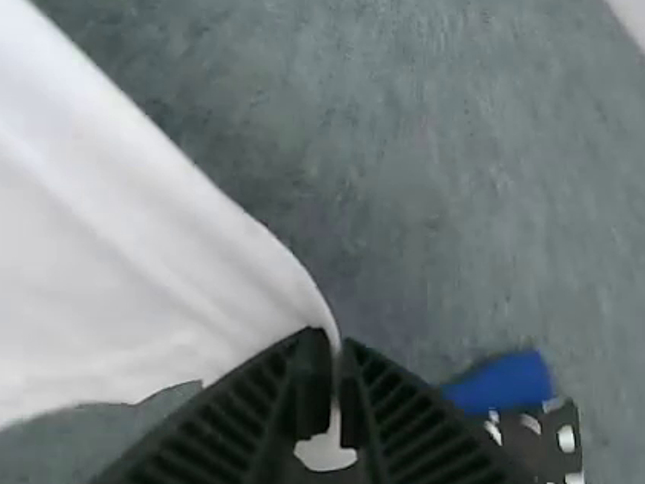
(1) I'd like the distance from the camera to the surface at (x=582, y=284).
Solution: 40.4 cm
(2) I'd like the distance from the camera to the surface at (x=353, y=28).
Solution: 33.8 cm
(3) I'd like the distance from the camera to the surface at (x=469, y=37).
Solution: 37.4 cm
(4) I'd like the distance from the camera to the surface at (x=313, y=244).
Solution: 31.8 cm
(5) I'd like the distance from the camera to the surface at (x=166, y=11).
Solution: 29.5 cm
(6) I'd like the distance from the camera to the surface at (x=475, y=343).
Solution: 36.1 cm
